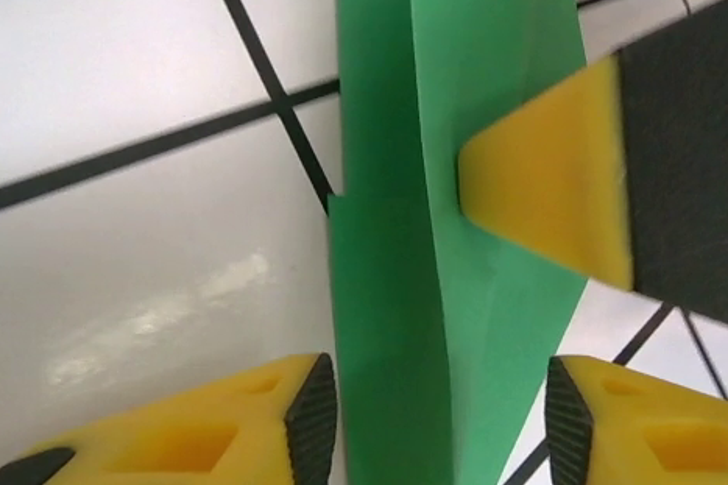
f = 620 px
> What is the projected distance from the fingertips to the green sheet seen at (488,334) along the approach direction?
0.04 metres or so.
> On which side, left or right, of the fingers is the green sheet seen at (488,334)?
Right for the green sheet seen at (488,334).
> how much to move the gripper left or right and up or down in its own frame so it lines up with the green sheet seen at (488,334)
The gripper should go 0.01 metres to the right and 0.03 metres down.
